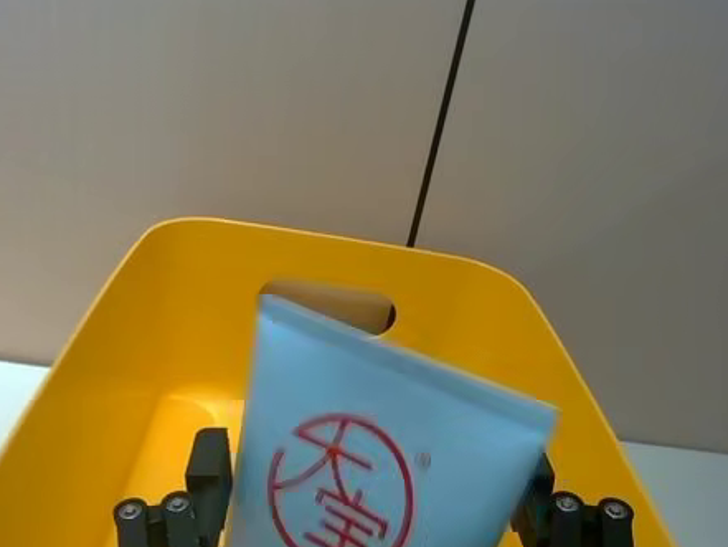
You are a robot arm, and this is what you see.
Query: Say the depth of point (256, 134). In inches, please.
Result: 13.3 inches or so.
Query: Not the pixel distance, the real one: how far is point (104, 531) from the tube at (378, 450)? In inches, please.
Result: That's roughly 7.6 inches.
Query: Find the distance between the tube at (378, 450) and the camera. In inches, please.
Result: Approximately 5.7 inches.
